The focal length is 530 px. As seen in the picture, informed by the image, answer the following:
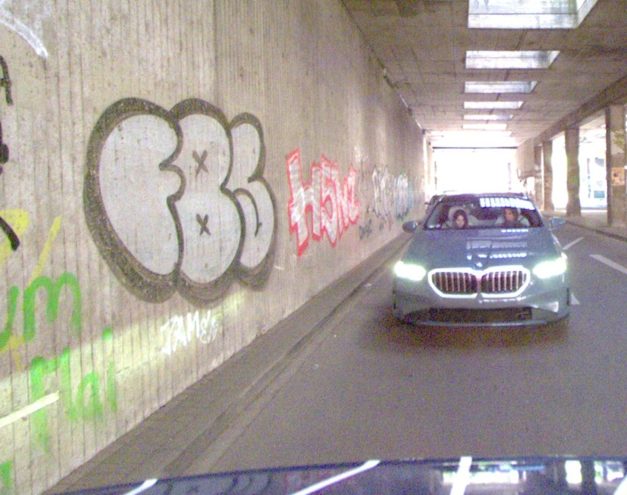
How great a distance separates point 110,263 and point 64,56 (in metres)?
1.22

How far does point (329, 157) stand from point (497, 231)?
3.07 meters

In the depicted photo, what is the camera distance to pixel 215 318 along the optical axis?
4.98m

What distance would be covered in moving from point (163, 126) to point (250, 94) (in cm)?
164

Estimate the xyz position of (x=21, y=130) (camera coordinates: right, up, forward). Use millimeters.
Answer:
(-1342, 594, 3041)

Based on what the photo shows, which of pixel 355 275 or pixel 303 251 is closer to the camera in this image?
pixel 303 251

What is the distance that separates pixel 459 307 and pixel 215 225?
7.47 feet

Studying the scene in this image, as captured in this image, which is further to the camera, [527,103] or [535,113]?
[535,113]

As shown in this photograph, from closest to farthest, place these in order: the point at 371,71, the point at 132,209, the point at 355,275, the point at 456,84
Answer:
1. the point at 132,209
2. the point at 355,275
3. the point at 371,71
4. the point at 456,84

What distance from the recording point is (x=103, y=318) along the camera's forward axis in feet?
11.9

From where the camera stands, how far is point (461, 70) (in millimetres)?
13455

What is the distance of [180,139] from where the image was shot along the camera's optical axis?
14.5 feet

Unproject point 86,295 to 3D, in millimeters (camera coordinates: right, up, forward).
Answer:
(-1185, -247, 3504)

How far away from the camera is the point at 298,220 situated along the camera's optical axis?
7.17 meters

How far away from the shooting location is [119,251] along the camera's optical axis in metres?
3.79

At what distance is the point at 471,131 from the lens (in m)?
29.0

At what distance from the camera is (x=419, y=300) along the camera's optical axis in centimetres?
509

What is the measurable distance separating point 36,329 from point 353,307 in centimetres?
529

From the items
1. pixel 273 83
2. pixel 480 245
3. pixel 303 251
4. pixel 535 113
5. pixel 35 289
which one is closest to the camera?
pixel 35 289

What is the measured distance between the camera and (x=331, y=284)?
8.81 metres

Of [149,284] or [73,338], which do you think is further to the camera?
[149,284]

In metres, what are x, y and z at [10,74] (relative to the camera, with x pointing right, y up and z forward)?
(-1.37, 0.85, 2.97)

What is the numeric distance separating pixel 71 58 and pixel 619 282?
8019 millimetres
